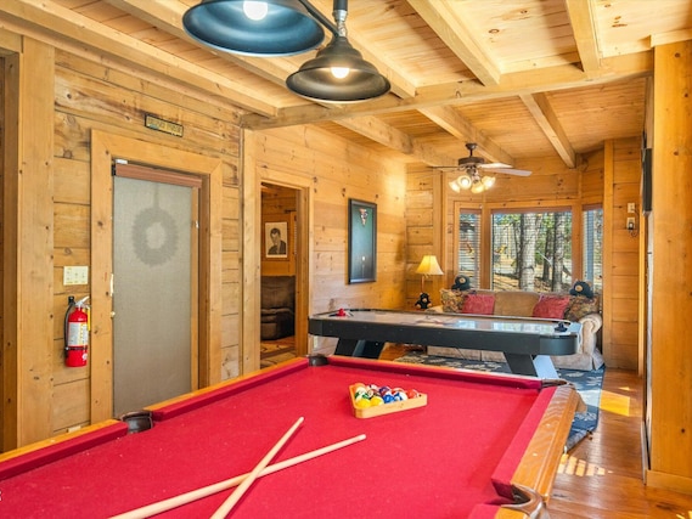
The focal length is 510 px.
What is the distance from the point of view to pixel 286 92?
3.88 m

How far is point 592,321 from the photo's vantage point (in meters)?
5.59

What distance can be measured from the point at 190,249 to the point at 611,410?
143 inches

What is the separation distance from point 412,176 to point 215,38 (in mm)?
6342

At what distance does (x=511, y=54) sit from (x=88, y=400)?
10.9ft

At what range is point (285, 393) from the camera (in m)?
2.10

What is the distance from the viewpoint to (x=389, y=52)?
10.3 ft

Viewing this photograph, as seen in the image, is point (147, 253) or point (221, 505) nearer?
point (221, 505)

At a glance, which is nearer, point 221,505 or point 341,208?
point 221,505

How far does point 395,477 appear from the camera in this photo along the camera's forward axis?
4.30ft

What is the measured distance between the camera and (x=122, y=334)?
10.8 ft

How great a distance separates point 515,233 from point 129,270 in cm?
559

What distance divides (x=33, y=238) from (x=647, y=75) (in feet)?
11.6

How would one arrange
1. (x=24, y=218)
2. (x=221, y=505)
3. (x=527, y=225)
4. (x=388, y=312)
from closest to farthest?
(x=221, y=505), (x=24, y=218), (x=388, y=312), (x=527, y=225)

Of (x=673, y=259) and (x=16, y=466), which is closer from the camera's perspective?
(x=16, y=466)

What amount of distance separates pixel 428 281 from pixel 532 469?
6381mm

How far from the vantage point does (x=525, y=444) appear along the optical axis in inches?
58.5

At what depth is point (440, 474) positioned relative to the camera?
1.34 meters

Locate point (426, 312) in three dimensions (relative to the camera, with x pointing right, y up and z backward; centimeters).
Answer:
(78, -52, -492)

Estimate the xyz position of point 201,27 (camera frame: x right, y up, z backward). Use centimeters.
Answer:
(-41, 66, -143)

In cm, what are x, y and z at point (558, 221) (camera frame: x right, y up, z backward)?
(293, 52, -703)

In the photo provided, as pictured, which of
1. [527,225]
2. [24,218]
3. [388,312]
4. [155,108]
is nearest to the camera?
[24,218]

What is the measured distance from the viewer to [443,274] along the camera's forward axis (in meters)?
7.04
